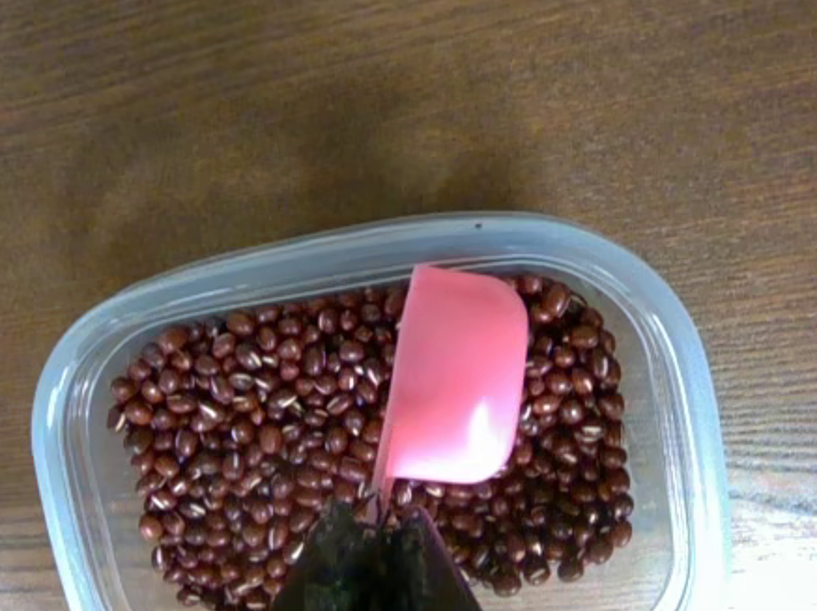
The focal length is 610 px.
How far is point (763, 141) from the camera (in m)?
0.184
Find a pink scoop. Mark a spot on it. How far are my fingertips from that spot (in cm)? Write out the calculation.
Where the fingertips would meet: pixel (386, 536), depth ~ 9.5 cm
Pink scoop: pixel (464, 324), depth ~ 11.4 cm
Forward = object depth - fingertip depth = 11.4 - 9.5 = 1.9 cm
Right of the fingertips ~ 1.5 cm
Down from the fingertips ~ -3.3 cm
Total distance = sqrt(forward**2 + right**2 + down**2) = sqrt(1.9**2 + 1.5**2 + (-3.3)**2) = 4.1 cm
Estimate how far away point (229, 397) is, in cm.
16.5
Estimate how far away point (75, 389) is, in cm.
15.3
